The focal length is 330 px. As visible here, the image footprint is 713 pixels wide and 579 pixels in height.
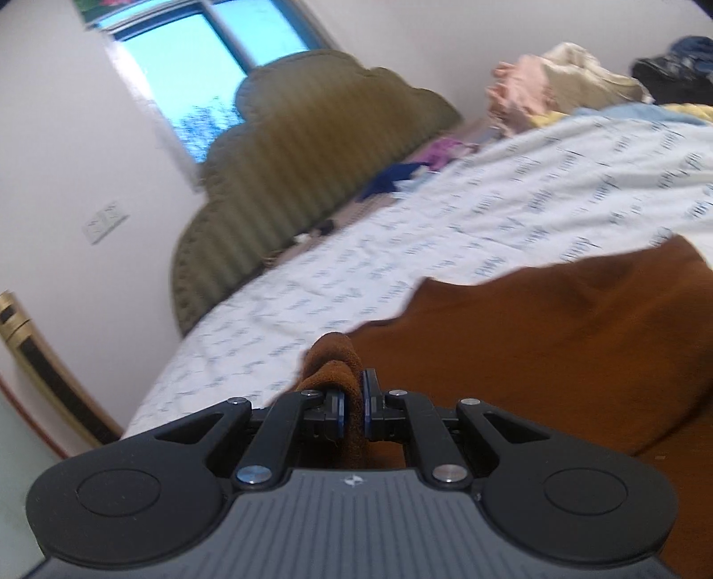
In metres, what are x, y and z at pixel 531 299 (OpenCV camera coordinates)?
(0.144, 0.004, 0.239)

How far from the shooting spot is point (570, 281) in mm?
216

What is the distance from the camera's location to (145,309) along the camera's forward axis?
40.97 inches

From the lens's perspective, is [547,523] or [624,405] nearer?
[547,523]

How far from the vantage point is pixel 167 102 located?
1.089 m

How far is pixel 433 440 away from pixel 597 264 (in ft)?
0.713

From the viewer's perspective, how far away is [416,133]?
5.829ft

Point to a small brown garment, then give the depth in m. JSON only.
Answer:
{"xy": [557, 352], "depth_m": 0.180}

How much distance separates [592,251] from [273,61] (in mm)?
1602

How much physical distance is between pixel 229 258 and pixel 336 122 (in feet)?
2.748

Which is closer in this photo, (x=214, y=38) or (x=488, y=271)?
(x=488, y=271)

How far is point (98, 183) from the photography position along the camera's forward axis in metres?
0.926

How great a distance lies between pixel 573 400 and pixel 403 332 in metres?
0.178

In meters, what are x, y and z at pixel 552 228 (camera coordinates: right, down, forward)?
(0.216, -0.071, 0.306)

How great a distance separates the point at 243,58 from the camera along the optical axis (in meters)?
1.253

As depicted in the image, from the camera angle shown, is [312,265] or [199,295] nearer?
[312,265]

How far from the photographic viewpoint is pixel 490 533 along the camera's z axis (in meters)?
0.041

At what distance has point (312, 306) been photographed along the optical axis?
488mm
